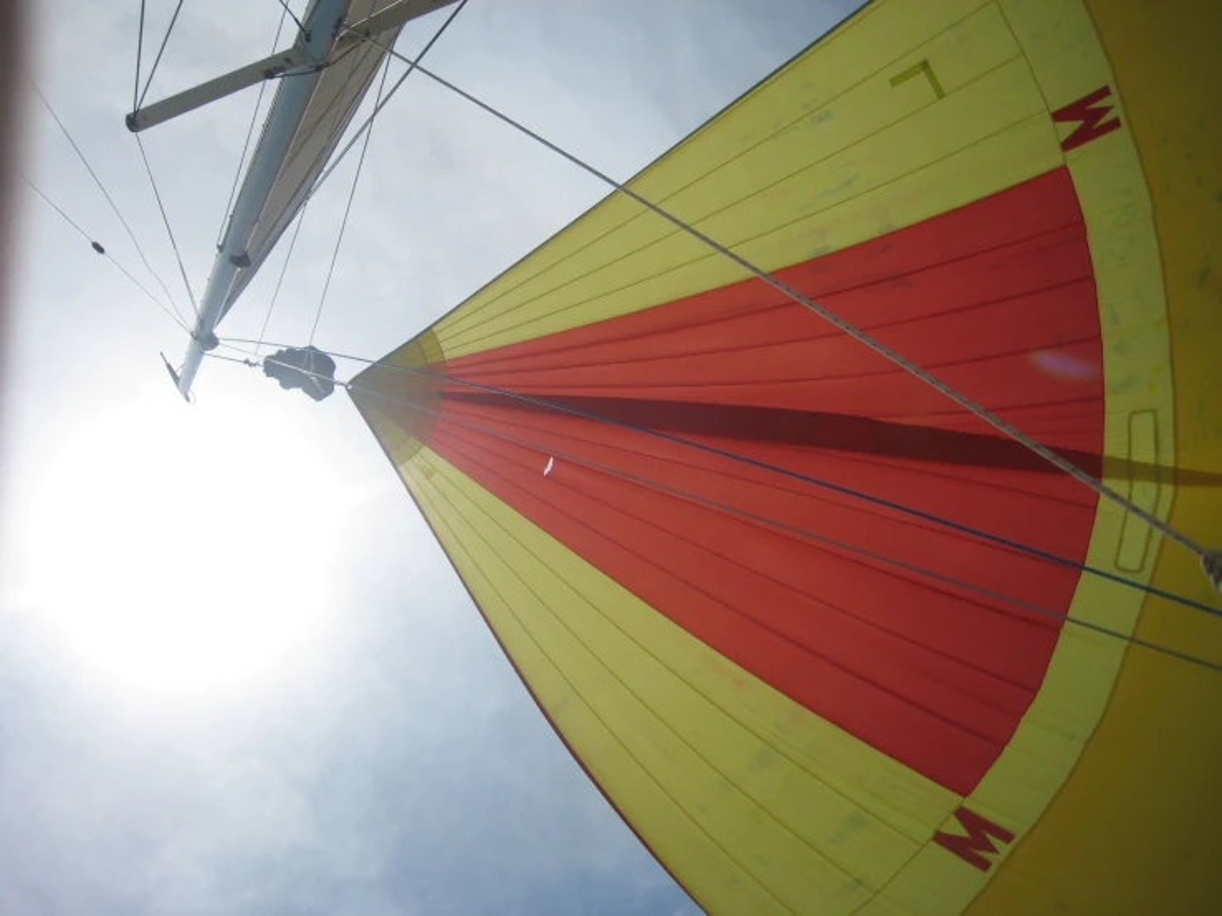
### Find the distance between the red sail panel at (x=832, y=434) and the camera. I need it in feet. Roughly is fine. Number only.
12

